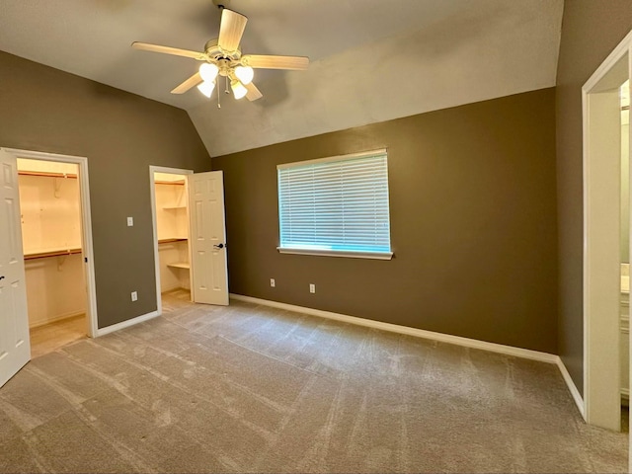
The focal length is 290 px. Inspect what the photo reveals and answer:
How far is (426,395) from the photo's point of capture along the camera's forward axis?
220 centimetres

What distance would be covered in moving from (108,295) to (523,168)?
471 centimetres

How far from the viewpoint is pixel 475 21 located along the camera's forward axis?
7.71ft

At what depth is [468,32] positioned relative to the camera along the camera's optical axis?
2.42 meters

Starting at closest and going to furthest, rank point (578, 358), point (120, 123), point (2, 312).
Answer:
point (578, 358) < point (2, 312) < point (120, 123)

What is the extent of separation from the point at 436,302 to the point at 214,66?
2992 mm

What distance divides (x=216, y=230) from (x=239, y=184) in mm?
823

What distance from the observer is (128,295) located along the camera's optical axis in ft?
12.4

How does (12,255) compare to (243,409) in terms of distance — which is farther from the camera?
(12,255)

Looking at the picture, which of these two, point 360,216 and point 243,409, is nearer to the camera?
point 243,409

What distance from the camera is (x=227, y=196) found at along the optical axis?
481 centimetres

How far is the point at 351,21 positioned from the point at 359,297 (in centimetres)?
284

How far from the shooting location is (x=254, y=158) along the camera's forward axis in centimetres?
445

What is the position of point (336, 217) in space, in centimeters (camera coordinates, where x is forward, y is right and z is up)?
(380, 26, 25)

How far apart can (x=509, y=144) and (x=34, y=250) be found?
561 centimetres

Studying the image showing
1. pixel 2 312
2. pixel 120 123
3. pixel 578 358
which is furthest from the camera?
pixel 120 123

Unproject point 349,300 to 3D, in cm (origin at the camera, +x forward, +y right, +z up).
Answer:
(374, 42, -81)

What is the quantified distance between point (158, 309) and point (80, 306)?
123cm

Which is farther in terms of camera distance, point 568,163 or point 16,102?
point 16,102

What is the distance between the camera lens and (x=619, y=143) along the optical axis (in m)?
1.75

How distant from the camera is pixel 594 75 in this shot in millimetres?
1655

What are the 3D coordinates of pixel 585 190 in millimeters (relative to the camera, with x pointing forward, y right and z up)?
(1826, 1677, 292)

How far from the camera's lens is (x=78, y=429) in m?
1.93
